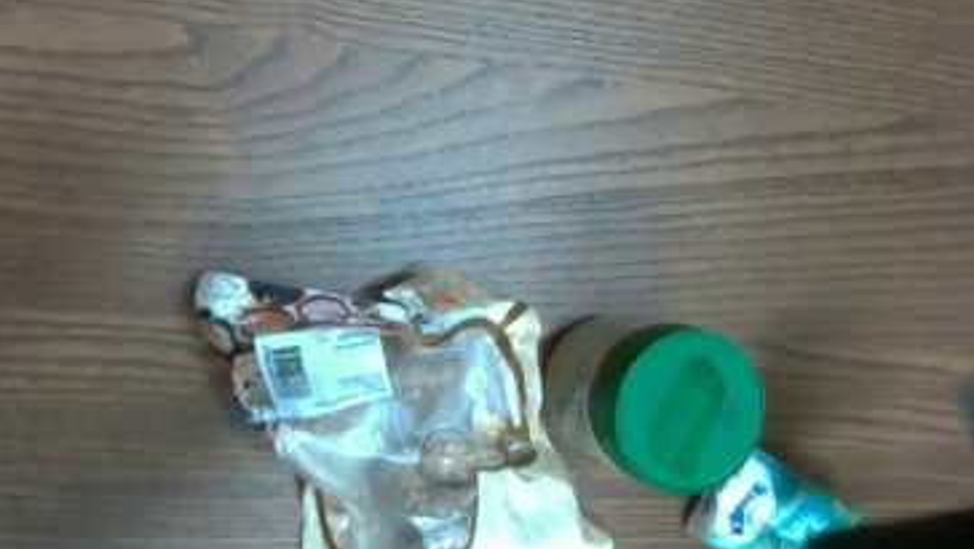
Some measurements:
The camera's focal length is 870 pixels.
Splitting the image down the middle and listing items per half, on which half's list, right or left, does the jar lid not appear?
Left.

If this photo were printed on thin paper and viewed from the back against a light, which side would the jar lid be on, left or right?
Left.

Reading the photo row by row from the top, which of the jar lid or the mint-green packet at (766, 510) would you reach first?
The jar lid.

